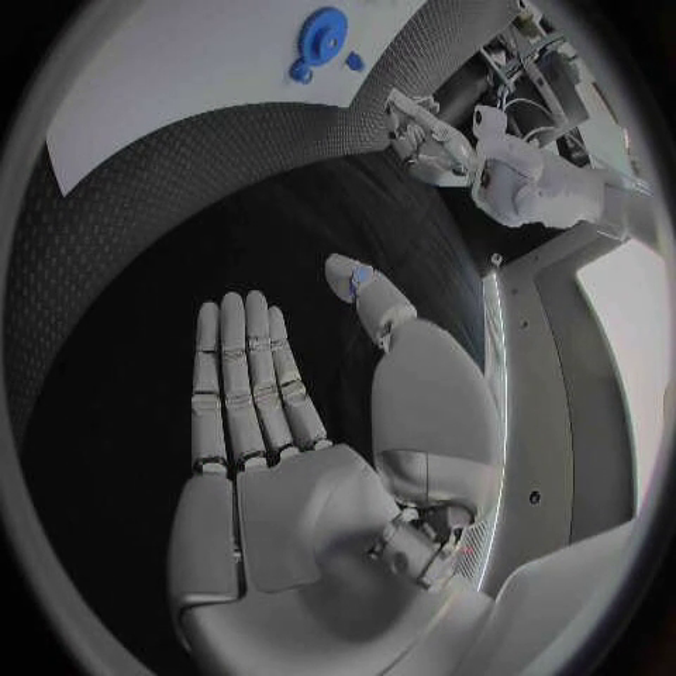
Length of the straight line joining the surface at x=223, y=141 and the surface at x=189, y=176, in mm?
I get 47 mm.
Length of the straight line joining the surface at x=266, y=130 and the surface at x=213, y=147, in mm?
I get 80 mm.
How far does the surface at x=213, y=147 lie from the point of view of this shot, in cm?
About 13.9 cm from the camera.
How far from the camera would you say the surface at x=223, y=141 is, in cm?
Looks like 14.3 cm.
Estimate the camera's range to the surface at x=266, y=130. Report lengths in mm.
Roughly 182 mm from the viewpoint.
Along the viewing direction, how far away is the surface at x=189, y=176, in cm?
About 14.1 cm from the camera.
